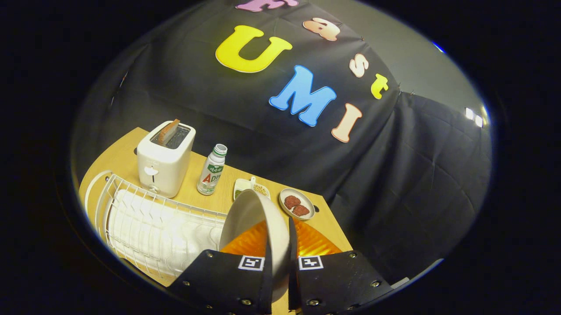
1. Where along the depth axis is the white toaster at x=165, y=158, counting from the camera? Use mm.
231 mm.
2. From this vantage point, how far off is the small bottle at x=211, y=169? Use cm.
34.4 cm.
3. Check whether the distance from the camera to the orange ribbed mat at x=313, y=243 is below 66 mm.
No.
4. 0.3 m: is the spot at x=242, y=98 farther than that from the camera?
Yes.
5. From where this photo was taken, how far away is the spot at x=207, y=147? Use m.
0.651 m.
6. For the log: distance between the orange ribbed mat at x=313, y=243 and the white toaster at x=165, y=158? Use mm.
322 mm.
